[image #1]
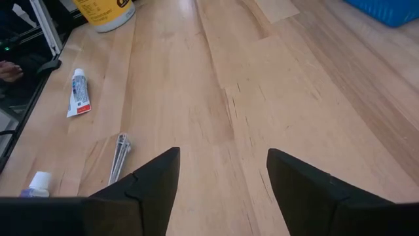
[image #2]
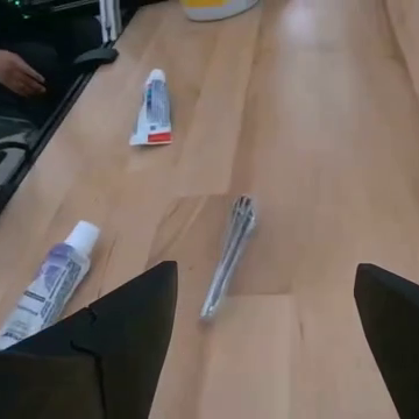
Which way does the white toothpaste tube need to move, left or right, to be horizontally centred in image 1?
right
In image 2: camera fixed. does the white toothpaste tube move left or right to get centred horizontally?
right
